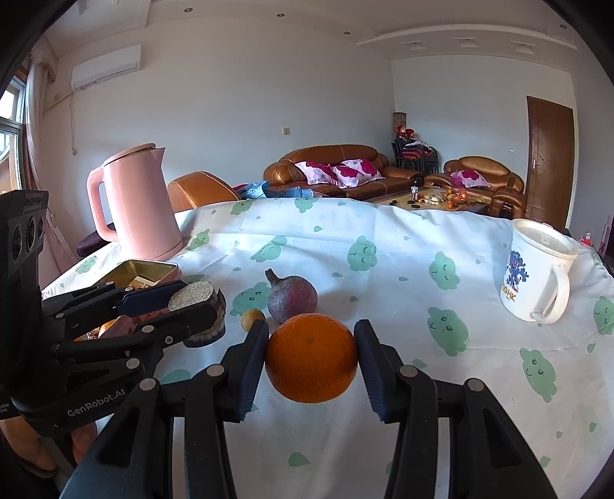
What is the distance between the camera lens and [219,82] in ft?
6.28

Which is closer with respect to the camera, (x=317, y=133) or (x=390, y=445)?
(x=390, y=445)

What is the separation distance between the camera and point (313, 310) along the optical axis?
8.73 inches

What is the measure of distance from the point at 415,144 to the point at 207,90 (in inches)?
128.06

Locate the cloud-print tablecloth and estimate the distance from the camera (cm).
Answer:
[384, 269], 30.9 cm

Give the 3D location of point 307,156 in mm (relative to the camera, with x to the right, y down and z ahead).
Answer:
(-30, -1334, 2691)

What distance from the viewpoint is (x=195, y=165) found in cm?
216.7

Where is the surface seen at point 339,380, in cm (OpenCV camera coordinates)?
(1.3, 5.2, 9.5)

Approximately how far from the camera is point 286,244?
37.9 centimetres

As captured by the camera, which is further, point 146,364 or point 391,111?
point 391,111

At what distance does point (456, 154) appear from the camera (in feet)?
10.39

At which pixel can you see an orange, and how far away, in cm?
(310,357), 9.7 cm

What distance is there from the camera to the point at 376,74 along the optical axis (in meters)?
3.13

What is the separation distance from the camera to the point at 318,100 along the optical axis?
2.75 m

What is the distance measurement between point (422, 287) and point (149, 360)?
0.28 meters

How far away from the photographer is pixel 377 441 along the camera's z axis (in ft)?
0.39

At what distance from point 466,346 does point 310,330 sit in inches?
6.67

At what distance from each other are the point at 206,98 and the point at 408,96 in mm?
3605

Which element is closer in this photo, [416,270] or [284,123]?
[416,270]
